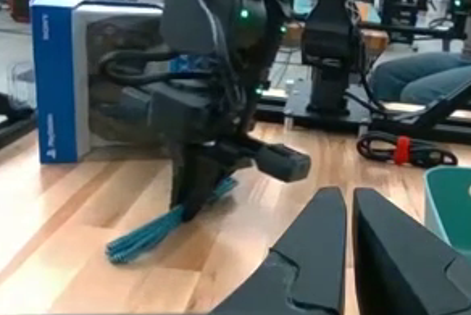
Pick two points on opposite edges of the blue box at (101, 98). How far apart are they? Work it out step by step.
True span ≈ 16.9 cm
Edge pixels: (96, 0), (105, 157)
Apparent span = √((105 - 96)² + (157 - 0)²) = 157 px
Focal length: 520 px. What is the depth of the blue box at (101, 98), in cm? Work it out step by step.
Depth = focal length × true span / apparent span = 520 × 16.9 / 157 = 56.0 cm
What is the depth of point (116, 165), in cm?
56.0
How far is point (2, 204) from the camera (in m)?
0.46
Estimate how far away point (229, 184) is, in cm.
53.3
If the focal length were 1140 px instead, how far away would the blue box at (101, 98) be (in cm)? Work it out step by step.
Depth = focal length × true span / apparent span = 1140 × 16.9 / 157 = 122.7 cm
